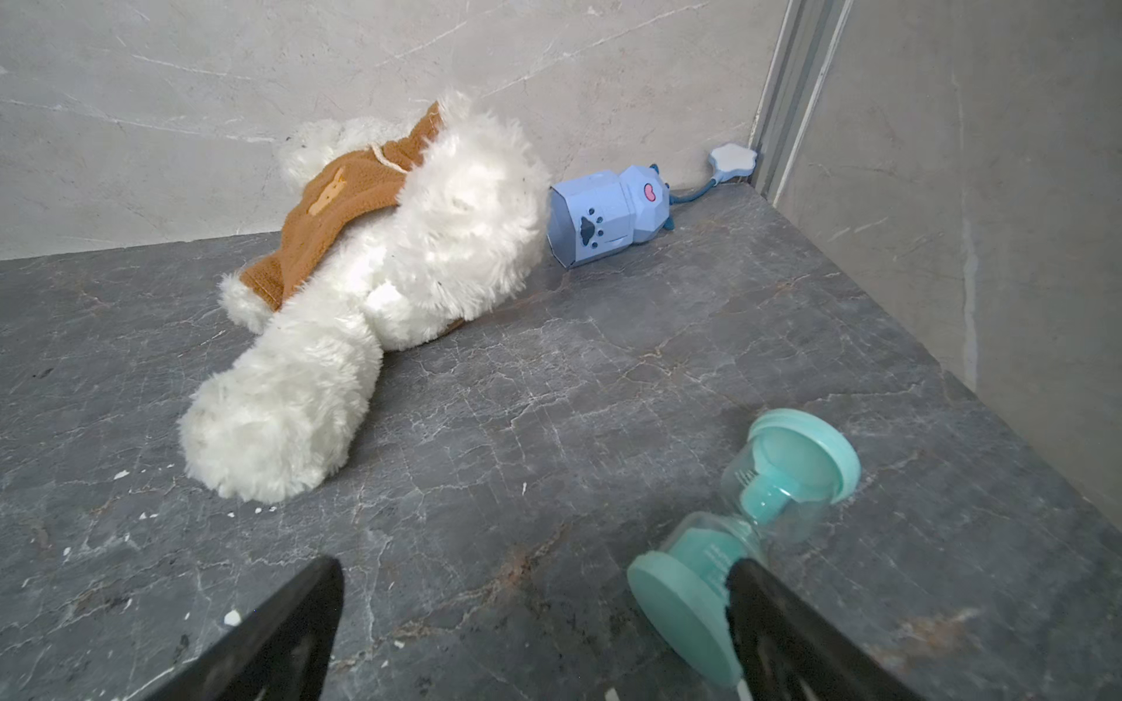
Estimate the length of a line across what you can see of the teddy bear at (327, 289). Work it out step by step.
True span ~ 18.0 cm
Endpoints: (180, 434), (500, 120)
Span in pixels = sqrt((500 - 180)**2 + (434 - 120)**2) = 448 px
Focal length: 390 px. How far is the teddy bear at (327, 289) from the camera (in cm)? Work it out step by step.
Distance = focal length * true span / span in pixels = 390 * 18.0 / 448 = 15.7 cm
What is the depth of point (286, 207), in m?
0.420
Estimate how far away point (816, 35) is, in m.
0.345
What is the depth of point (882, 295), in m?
0.330
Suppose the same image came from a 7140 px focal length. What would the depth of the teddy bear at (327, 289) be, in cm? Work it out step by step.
Distance = focal length * true span / span in pixels = 7140 * 18.0 / 448 = 286.9 cm
